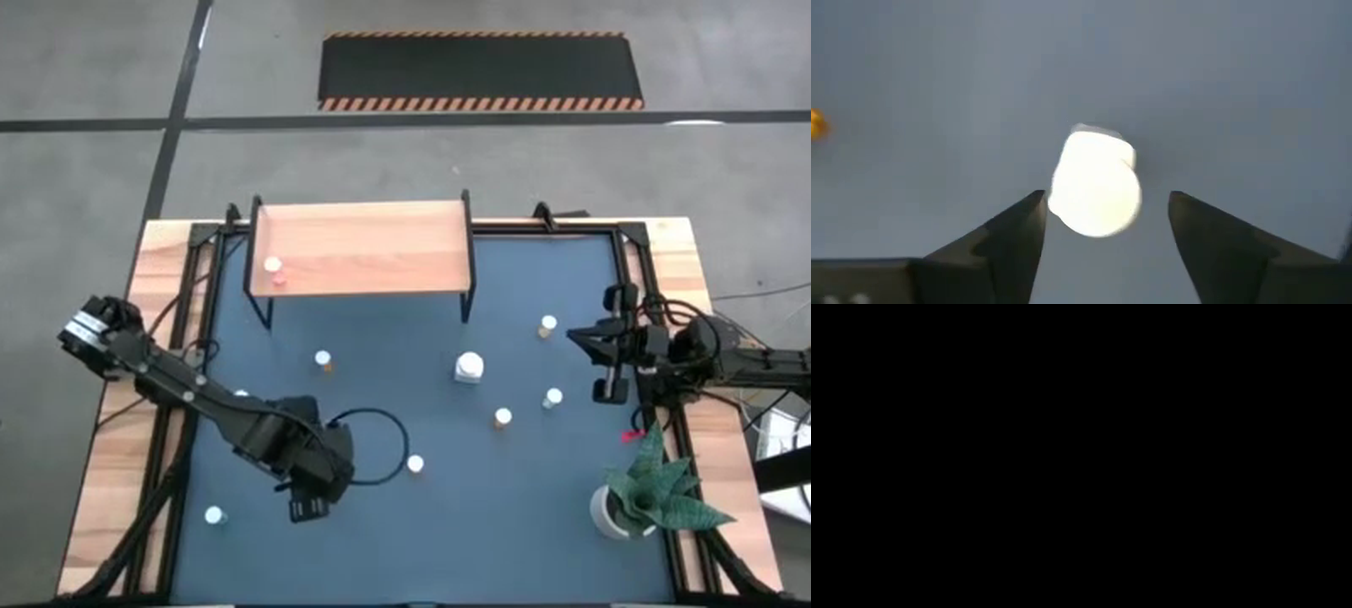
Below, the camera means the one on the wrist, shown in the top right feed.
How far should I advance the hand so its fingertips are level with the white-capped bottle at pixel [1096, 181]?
Roughly 0.012 m ahead of the tips.

